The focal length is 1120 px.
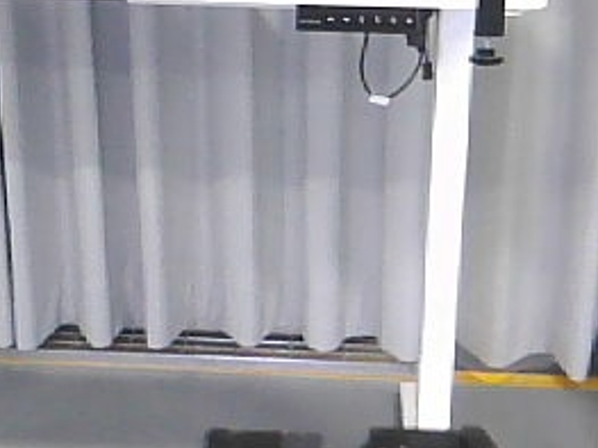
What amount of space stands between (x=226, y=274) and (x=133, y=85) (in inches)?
15.60

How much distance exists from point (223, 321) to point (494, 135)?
628 mm

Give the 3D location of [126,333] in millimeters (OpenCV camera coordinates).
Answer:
(-329, 209, 2165)

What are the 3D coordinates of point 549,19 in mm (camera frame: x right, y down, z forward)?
(418, -342, 1867)

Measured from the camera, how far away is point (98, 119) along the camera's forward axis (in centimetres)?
199.0

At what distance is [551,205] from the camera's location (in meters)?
2.009

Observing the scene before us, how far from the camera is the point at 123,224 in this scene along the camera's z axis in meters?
2.068

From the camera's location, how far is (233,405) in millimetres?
1988

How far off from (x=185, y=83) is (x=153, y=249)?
30.9 cm

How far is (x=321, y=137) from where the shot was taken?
1980 mm

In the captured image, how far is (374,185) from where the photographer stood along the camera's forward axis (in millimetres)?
2029

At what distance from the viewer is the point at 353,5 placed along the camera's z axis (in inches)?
46.01

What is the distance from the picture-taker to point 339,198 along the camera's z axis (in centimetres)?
203.2

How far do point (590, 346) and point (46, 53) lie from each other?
1.099 m

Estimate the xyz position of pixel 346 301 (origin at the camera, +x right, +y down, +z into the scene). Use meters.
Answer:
(0.089, 0.146, 2.112)

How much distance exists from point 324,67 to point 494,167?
349mm

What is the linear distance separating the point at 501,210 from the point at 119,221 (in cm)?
69.1

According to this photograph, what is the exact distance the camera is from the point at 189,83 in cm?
196.3
